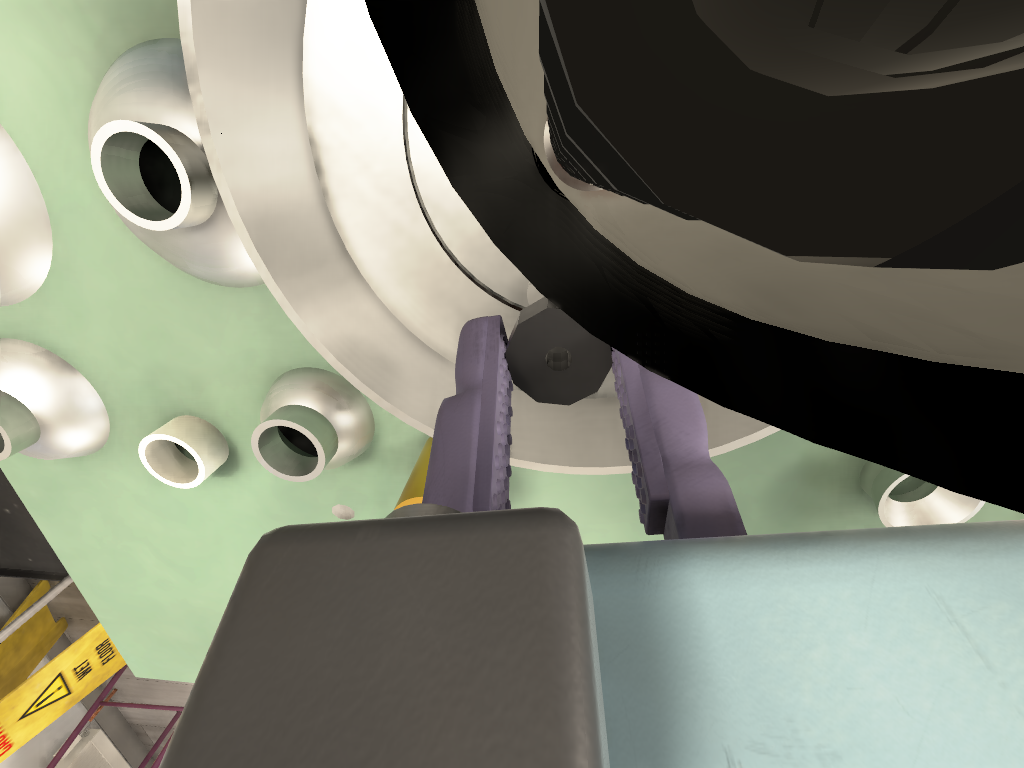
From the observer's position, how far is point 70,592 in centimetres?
164.5

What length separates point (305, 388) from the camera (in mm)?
276

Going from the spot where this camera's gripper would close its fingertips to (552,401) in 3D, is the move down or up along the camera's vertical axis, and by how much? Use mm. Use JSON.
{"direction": "down", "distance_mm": 18}

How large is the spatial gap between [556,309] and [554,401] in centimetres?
2.5

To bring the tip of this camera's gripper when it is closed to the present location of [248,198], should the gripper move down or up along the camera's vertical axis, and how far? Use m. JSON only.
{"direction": "up", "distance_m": 0.046}

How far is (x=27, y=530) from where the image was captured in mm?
1271

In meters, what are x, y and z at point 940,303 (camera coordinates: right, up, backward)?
(0.018, 0.003, -0.018)

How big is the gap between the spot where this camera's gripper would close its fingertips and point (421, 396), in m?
0.064

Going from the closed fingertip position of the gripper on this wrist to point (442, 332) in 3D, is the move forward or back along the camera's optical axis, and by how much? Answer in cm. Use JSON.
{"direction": "forward", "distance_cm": 6.2}

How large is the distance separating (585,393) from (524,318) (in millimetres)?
25

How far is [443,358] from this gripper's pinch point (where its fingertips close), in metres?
0.073

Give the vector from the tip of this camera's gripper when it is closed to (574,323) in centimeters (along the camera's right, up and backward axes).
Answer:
(1.6, 0.1, 1.5)

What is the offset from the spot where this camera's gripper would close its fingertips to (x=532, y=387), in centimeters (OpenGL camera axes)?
(0.6, -1.4, 0.6)

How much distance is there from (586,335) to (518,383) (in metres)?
0.021

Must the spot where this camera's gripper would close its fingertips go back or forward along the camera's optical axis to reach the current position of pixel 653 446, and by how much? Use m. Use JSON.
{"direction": "back", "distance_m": 0.040}

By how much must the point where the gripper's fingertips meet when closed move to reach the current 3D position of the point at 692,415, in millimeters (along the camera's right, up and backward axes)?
(34, -19, 38)

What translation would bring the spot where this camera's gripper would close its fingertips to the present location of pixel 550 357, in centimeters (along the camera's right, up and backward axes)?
(1.1, -0.6, 0.3)

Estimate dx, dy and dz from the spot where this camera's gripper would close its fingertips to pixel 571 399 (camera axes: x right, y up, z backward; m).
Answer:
(0.016, -0.017, 0.006)

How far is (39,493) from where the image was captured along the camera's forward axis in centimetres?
36.6

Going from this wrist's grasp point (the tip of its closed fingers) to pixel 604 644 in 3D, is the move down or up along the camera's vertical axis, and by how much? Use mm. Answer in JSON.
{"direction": "down", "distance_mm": 42}
